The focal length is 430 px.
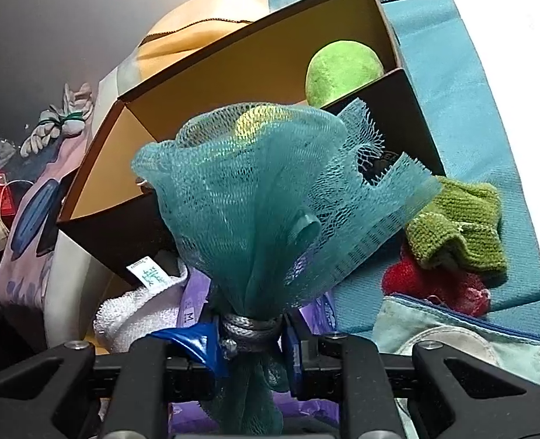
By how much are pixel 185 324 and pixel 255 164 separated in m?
0.20

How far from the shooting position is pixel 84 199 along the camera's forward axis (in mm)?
404

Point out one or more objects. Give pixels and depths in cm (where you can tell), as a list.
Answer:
- green ball (344, 73): 35.7 cm
- mesh pouf (255, 205)

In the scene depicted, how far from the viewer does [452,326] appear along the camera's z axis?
0.734ft

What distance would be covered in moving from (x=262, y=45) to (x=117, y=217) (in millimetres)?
242

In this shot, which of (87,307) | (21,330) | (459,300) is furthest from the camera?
(21,330)

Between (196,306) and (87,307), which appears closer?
(196,306)

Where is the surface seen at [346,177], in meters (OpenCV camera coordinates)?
(0.019, -0.010, 0.106)

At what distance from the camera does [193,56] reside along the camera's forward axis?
45.2cm

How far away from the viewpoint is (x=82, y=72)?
0.84 m

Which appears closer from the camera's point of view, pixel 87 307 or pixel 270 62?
pixel 270 62

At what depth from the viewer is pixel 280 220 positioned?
0.331 feet

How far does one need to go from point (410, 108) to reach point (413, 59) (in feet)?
0.70

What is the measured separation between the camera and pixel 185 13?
634 mm

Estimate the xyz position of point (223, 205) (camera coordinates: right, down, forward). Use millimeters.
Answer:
(-11, -3, 102)

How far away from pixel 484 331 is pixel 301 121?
7.07 inches

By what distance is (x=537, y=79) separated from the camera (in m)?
0.32

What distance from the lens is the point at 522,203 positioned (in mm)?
266
